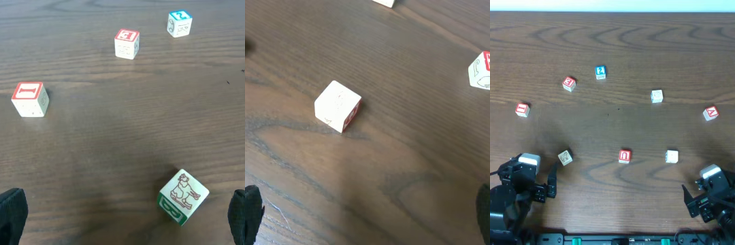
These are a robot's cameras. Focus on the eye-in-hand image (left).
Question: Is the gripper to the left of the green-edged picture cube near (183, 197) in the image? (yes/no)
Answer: yes

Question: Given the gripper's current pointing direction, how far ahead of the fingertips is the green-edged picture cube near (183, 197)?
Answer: ~6.2 cm

